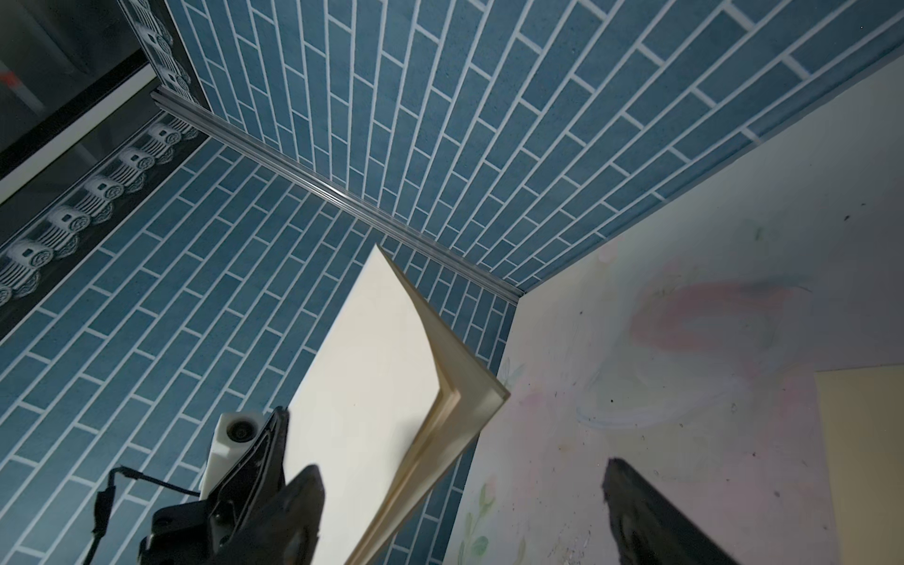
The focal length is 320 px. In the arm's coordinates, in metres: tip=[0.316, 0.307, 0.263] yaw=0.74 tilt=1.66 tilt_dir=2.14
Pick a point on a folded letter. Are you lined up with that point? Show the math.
Folded letter: pixel (382, 391)
Where the gripper would land if it went straight down: below the picture
Error right in the picture ≈ -0.009 m
Error up in the picture ≈ 0.036 m
Picture right, in the arm's axes = (cos(yaw), sin(yaw)) = (cos(0.74), sin(0.74)) = (0.738, 0.674)
Picture up, in the arm's axes = (-sin(yaw), cos(yaw)) = (-0.674, 0.738)
Move = error right × picture right + error up × picture up = -0.009 × (0.738, 0.674) + 0.036 × (-0.674, 0.738) = (-0.031, 0.021) m
Goal = tip + move = (0.316, 0.307) + (-0.031, 0.021) = (0.285, 0.328) m
Distance to move = √((-0.031)² + 0.021²) = 0.037 m
Lined up (within 0.02 m)? 0.037 ≥ 0.02, so no
